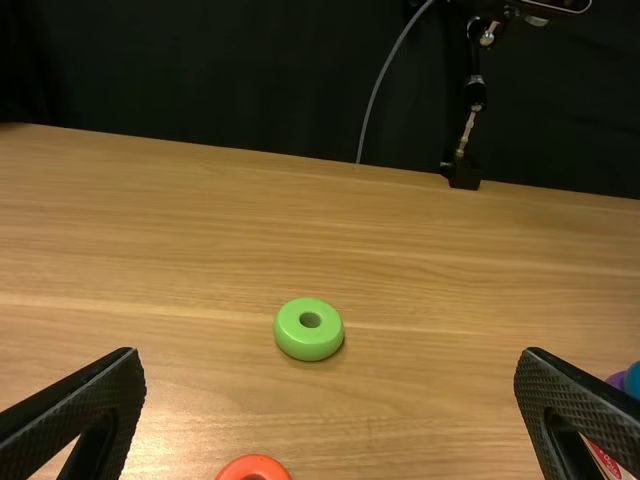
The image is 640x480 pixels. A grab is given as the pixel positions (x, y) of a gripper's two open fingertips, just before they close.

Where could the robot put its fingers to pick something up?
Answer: [[259, 326], [355, 344]]

